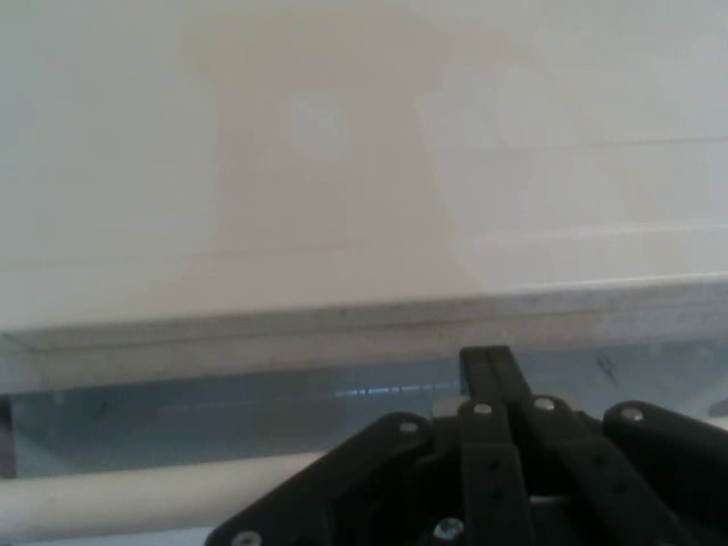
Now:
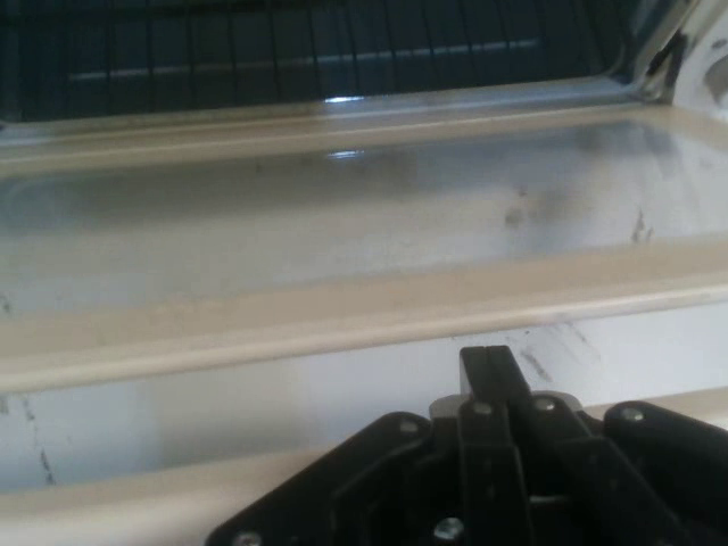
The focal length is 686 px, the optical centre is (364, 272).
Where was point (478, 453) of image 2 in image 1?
on the gripper
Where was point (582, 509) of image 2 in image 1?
on the gripper
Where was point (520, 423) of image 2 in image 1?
on the gripper
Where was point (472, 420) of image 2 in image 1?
on the gripper
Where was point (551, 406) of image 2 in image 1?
on the gripper
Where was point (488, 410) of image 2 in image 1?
on the gripper
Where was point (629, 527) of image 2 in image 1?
on the gripper
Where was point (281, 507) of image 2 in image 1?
on the gripper
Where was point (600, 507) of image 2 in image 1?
on the gripper
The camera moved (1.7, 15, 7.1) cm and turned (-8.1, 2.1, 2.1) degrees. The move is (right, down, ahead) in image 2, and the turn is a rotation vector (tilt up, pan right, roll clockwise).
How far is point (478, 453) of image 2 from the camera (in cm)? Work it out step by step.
Match in image 1: it moves with the camera, so can't triangulate
Estimated depth ≈ 11.4 cm
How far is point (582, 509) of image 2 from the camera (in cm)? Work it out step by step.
Match in image 1: it moves with the camera, so can't triangulate
Estimated depth ≈ 10.8 cm
